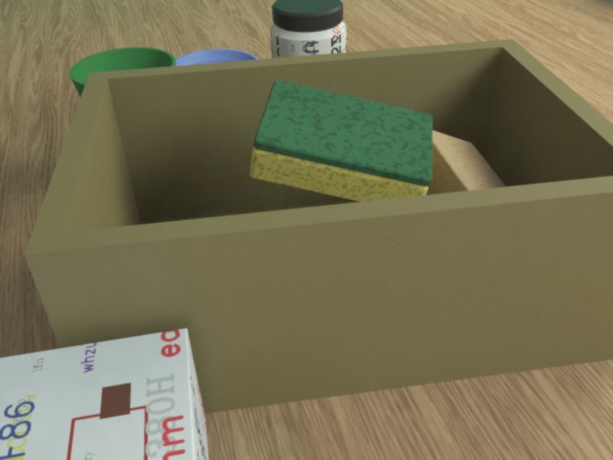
Does the sponge seen at (342, 145) fall at a range of less than 7 in from the camera?
1. Yes
2. No
2
How much distance separates the camera from point (372, 225)?
1. 11.1 in
2. 5.2 in
3. 2.4 in
4. 23.7 in
1
Give an estimate of the distance between the sponge seen at (342, 145) and point (195, 260).
1. 6.4 in
2. 9.3 in
3. 4.4 in
4. 13.6 in
3
Find out if point (406, 244) is farther than 5 in from the camera
1. No
2. Yes
2
Let me know the depth of point (337, 405).
1. 21.9 in
2. 13.5 in
2
